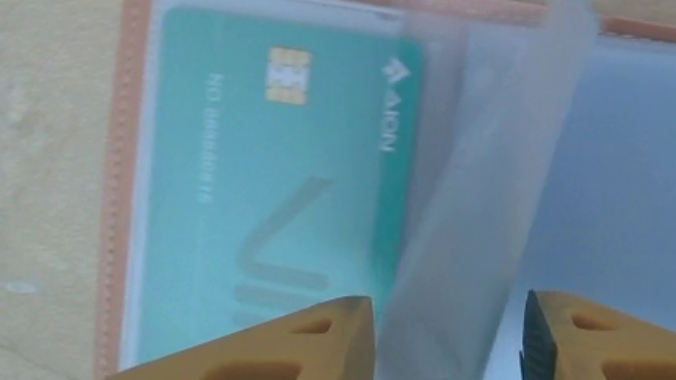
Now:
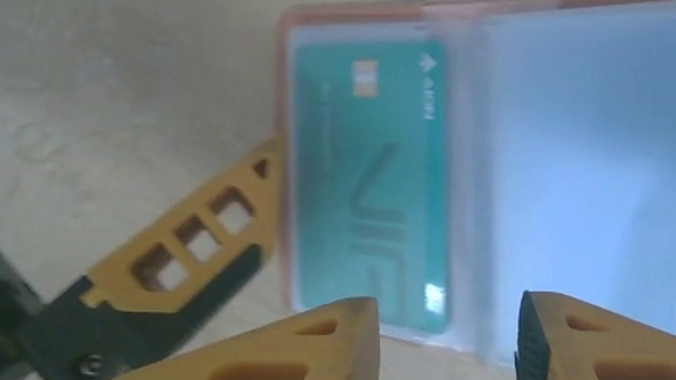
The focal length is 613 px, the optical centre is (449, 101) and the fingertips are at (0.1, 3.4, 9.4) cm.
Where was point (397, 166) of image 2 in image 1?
[325, 212]
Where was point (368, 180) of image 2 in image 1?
[274, 226]
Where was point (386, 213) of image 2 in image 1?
[299, 275]
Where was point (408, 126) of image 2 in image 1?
[351, 157]
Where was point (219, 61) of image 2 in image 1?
out of view
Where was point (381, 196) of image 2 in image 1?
[293, 251]
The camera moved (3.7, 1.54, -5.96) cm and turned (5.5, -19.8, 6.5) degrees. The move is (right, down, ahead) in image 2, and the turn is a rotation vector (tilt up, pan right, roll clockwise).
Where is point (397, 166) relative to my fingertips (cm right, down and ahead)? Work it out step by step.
Same point in image 1: (325, 212)
Lens distortion: small
Corrected for the turn = (325, 212) rotated by (-5.5, 19.8, -6.5) degrees = (556, 275)
Shift in x = 556 - 397 = 159 px
Pixels from centre = 556 - 449 = 107 px
Depth = (focal length * move right - pixels from centre * move ahead) / shift = (613 * 3.7 - 107 * (-5.96)) / 159 = (2268.1 - (-637.72)) / 159 = 2905.82 / 159 = 18.3 cm
Right of the camera = (x - centre x) * depth / focal length = (397 - 449) * 18.3 / 613 = -1.6 cm
Down from the camera = (y - centre y) * depth / focal length = (166 - 101) * 18.3 / 613 = 1.9 cm
Offset = (right, down, depth) - fingertips = (-1.6, 1.9, 18.3) - (0.1, 3.4, 9.4) = (-1.7, -1.5, 8.9) cm
Would the fingertips close on that exact spot? no
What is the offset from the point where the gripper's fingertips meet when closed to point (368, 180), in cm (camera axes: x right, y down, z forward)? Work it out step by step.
Same point in image 1: (274, 226)
Lens distortion: small
Corrected for the turn = (274, 226) rotated by (-5.5, 19.8, -6.5) degrees = (507, 291)
Shift in x = 507 - 368 = 139 px
Pixels from centre = 507 - 449 = 58 px
Depth = (focal length * move right - pixels from centre * move ahead) / shift = (613 * 3.7 - 58 * (-5.96)) / 139 = (2268.1 - (-345.68)) / 139 = 2613.78 / 139 = 18.8 cm
Right of the camera = (x - centre x) * depth / focal length = (368 - 449) * 18.8 / 613 = -2.5 cm
Down from the camera = (y - centre y) * depth / focal length = (180 - 101) * 18.8 / 613 = 2.4 cm
Offset = (right, down, depth) - fingertips = (-2.5, 2.4, 18.8) - (0.1, 3.4, 9.4) = (-2.6, -1.0, 9.4) cm
Would the fingertips close on that exact spot? no
